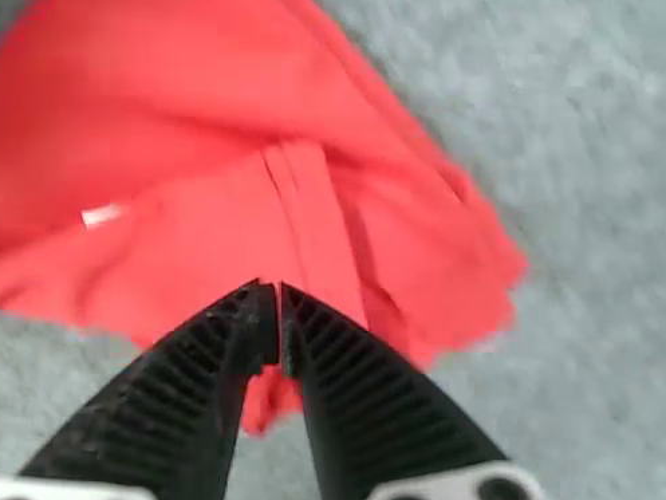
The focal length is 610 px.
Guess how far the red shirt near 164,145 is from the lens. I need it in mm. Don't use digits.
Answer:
One hundred eighty-nine millimetres
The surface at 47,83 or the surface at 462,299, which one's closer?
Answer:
The surface at 47,83
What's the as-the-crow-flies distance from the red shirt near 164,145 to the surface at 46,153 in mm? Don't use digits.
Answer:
Thirty-six millimetres
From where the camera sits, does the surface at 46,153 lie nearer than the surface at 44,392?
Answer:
Yes
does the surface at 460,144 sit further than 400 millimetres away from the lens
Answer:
No
